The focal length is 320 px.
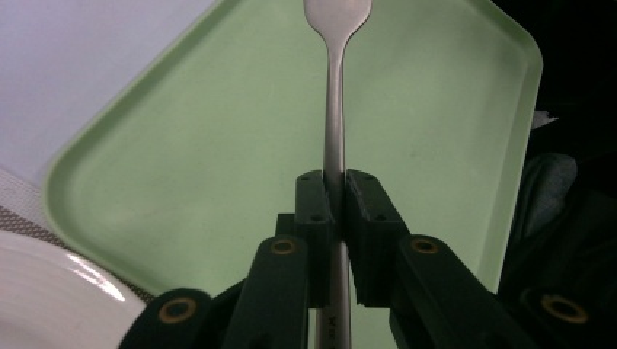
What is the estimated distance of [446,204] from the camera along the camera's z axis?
24.1 centimetres

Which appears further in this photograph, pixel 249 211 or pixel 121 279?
pixel 249 211

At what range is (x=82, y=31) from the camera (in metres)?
0.191

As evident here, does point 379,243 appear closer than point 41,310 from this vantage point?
Yes

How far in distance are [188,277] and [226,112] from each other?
3.99 inches

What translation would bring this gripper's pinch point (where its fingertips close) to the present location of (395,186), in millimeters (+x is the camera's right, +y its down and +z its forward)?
(53, 1, 116)

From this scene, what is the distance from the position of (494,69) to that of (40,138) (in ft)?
1.216

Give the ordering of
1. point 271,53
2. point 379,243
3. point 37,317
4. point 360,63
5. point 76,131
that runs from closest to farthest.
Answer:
point 379,243, point 37,317, point 76,131, point 271,53, point 360,63

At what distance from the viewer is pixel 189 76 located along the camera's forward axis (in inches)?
7.94

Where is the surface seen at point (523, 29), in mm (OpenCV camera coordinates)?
(224, -152, 327)

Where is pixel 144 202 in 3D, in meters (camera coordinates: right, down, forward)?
(-0.089, 0.015, 0.170)

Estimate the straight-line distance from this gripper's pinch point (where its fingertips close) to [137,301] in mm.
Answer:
93

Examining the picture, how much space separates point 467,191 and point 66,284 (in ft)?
0.853

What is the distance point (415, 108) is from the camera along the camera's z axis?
26.1 cm

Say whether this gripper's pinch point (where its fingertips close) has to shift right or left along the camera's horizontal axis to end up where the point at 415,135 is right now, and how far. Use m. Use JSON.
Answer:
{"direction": "right", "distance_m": 0.076}

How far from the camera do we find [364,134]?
23.5 centimetres

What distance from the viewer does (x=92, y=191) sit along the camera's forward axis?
164mm

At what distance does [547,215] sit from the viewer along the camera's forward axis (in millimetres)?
297

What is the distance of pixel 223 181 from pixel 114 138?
0.209ft

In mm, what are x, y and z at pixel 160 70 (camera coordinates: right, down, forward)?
(-90, -64, 191)

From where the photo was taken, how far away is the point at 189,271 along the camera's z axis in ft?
0.548

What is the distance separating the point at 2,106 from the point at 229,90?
0.119 meters

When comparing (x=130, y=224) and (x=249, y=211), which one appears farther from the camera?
(x=249, y=211)

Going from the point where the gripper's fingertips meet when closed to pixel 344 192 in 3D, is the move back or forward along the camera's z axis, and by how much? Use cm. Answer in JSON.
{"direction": "back", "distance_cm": 2.1}

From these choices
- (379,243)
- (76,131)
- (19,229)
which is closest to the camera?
(379,243)

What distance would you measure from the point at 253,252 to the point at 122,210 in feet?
0.240

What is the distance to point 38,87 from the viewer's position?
174 mm
